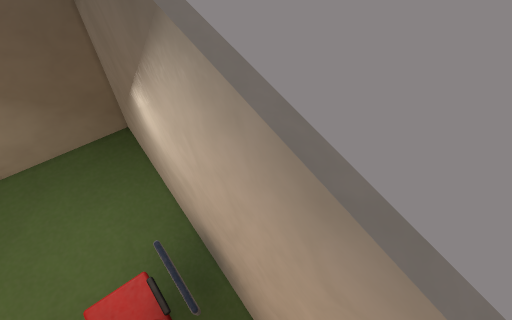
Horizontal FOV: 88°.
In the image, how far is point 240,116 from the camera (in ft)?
2.78

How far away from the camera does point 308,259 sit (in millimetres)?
952

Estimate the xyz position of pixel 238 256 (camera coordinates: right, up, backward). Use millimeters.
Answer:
(-129, -713, -1949)

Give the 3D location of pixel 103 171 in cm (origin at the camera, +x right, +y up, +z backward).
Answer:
(-208.4, -15.7, -360.4)

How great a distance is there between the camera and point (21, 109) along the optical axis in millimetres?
2875

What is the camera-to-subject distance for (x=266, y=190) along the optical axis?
3.153 feet

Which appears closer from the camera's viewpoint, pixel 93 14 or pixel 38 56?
pixel 93 14

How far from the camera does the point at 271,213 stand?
1.03 meters

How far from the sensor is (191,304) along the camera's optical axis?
6.909 feet

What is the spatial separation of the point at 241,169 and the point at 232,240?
0.95 m

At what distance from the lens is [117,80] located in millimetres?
2642

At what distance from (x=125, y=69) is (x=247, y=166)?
62.63 inches

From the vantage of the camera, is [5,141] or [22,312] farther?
[5,141]

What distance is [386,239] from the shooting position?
609 millimetres

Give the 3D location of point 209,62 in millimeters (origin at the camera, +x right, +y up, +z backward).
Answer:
(-149, 312, -843)

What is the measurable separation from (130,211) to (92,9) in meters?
2.31

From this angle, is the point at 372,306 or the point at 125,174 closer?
the point at 372,306

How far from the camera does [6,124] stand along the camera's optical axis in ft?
9.49

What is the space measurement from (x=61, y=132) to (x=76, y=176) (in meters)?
0.60

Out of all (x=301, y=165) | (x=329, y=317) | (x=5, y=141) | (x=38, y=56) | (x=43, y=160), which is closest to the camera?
(x=301, y=165)

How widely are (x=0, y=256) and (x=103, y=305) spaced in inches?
63.25

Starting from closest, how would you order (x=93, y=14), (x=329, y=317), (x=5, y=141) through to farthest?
1. (x=329, y=317)
2. (x=93, y=14)
3. (x=5, y=141)

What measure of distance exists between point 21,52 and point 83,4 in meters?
0.91
